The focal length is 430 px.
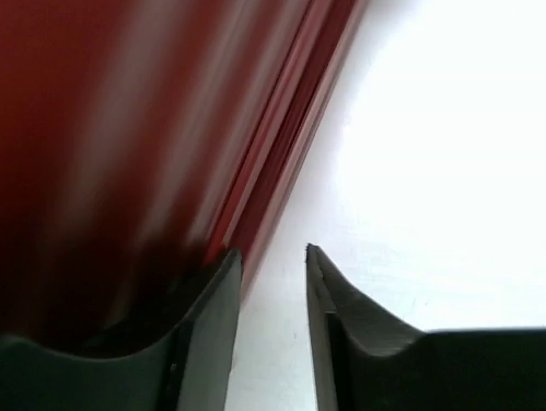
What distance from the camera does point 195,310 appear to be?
9.1 cm

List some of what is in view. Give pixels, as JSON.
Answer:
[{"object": "red shell", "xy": [99, 99]}]

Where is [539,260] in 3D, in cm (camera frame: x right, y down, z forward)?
(16.2, 3.3, 25.6)

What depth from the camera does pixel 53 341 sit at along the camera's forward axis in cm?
10.6

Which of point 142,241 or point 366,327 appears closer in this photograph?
point 366,327

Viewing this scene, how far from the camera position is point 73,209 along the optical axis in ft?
0.33

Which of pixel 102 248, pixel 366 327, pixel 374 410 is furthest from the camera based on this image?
pixel 102 248

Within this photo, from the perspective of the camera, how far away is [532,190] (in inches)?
10.18

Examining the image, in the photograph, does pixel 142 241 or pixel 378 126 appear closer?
pixel 142 241

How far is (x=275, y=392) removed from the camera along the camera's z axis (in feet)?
0.91

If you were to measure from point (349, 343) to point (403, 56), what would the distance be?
0.25 meters

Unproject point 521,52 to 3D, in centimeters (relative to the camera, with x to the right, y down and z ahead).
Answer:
(15.7, -9.7, 26.4)

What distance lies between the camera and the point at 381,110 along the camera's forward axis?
10.85 inches

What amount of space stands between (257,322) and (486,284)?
145mm

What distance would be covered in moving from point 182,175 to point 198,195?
0.48 inches

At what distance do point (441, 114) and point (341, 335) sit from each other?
0.23m

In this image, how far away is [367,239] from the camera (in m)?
0.27

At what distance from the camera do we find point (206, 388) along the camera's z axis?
0.10m
